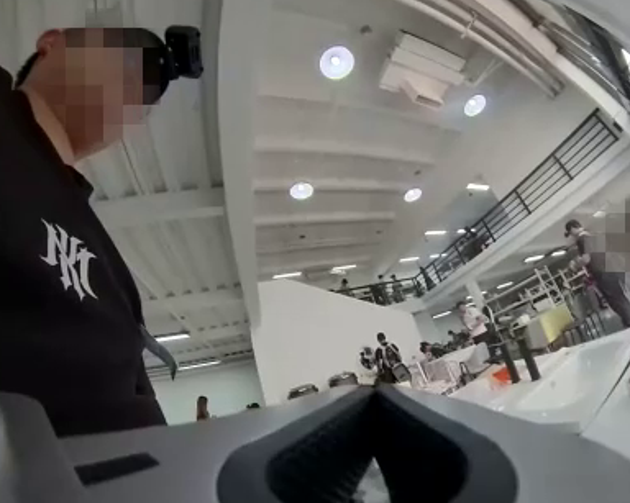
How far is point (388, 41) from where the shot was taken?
3277 mm

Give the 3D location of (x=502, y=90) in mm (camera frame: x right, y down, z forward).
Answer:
(3692, -3478, 3710)

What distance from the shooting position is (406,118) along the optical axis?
4.51 metres

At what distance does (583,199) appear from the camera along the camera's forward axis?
308.7cm

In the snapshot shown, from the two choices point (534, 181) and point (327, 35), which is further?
point (534, 181)

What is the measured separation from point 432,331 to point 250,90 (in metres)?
6.49

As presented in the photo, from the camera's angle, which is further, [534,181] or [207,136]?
[534,181]

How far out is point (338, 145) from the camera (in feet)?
16.25

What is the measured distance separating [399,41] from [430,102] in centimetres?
113.4

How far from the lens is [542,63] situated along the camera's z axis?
2.73 meters

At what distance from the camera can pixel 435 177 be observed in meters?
5.71

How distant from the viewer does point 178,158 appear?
199.3 cm

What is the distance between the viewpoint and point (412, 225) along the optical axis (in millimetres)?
6429

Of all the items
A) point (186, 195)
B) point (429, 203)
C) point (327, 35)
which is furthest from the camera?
point (429, 203)

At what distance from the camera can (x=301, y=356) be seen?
4317 millimetres

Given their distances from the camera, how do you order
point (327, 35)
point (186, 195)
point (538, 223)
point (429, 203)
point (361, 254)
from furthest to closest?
1. point (361, 254)
2. point (429, 203)
3. point (538, 223)
4. point (327, 35)
5. point (186, 195)

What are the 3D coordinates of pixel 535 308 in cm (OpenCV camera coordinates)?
(465.0, 122.6, 389.3)

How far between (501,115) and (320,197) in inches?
185.13

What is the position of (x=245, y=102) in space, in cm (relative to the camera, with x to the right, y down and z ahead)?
(-42.7, -85.1, 134.0)

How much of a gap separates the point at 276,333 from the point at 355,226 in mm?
3848

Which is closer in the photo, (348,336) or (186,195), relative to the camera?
(186,195)

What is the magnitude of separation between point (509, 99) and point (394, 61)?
2.98 metres

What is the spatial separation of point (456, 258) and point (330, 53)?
547.9 centimetres
